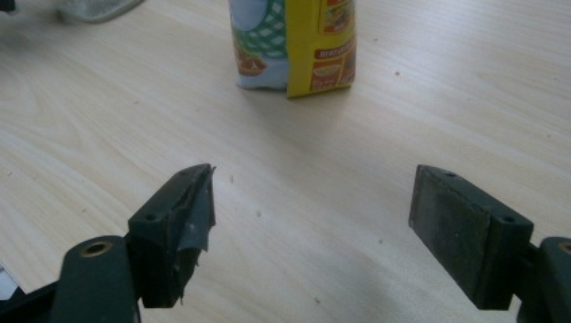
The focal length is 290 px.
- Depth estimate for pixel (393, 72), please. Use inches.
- 7.7 in
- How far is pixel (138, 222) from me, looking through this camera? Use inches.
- 2.5 in
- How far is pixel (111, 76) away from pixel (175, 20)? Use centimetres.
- 7.6 cm
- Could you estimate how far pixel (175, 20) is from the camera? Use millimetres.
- 248 mm
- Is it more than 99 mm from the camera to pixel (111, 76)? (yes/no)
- yes
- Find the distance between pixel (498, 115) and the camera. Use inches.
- 6.7 in
